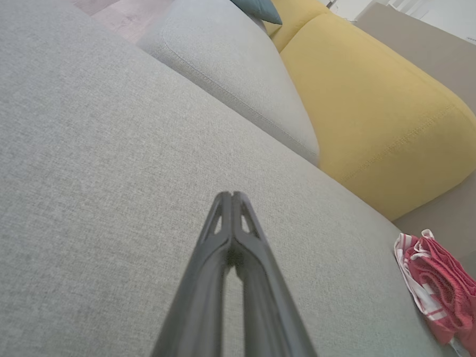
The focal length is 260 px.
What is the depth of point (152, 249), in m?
0.18
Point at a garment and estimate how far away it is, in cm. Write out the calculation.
Location: (453, 302)
Endpoints: (420, 311), (473, 280)
Span in the image = sqrt((473 - 420)^2 + (311 - 280)^2) = 61 px
Real span: about 8.7 cm
Distance = focal length * real span / span in the image = 260 * 8.7 / 61 = 37.1 cm
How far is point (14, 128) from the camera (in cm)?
17.3
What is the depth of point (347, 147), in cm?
75.4
